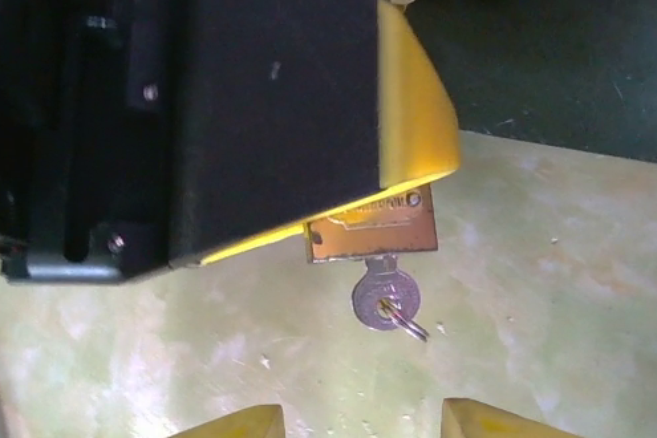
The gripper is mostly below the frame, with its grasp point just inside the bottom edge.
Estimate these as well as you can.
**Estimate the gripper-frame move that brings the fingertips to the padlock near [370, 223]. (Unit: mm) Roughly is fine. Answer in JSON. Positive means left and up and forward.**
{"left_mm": -2, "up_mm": 24, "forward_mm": 35}

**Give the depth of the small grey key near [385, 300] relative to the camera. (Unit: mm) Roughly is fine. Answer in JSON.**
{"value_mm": 119}

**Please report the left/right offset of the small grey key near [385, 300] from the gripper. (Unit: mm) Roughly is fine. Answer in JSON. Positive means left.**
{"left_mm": -6}

